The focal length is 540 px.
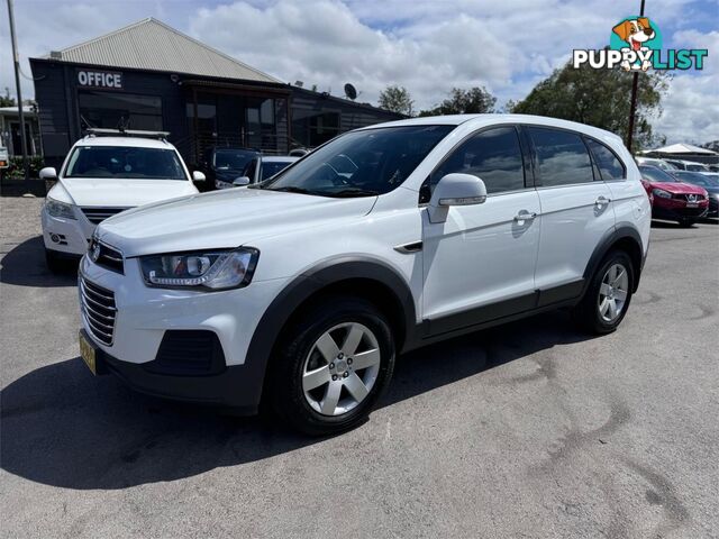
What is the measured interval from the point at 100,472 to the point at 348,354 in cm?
136

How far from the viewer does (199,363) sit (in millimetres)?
2586

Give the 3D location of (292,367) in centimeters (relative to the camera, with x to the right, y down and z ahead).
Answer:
(-34, 50, 275)

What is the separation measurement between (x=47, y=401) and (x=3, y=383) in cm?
48

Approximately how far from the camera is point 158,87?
63.9 ft

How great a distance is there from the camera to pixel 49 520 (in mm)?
2301

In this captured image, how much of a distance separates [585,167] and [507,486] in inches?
112

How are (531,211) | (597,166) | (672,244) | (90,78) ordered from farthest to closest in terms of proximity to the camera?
(90,78) → (672,244) → (597,166) → (531,211)

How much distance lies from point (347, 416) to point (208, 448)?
2.50 ft

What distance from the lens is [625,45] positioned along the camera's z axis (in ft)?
75.8

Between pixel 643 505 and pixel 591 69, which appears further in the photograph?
pixel 591 69

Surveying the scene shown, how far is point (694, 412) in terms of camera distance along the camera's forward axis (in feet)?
11.2

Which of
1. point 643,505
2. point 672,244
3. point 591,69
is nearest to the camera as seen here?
point 643,505

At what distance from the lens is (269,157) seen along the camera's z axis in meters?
10.6

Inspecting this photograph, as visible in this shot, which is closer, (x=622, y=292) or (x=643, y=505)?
(x=643, y=505)

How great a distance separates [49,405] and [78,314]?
1969 mm

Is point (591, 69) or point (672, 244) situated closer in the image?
point (672, 244)

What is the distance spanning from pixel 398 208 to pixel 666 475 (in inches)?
76.6

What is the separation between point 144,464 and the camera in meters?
2.72

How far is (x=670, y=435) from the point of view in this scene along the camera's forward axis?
3.10 m

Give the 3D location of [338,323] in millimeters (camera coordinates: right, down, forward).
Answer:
(-111, 290, 2893)

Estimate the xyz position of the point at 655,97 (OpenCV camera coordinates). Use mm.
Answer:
(18015, -10494, 33094)

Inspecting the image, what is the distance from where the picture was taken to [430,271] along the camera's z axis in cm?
325
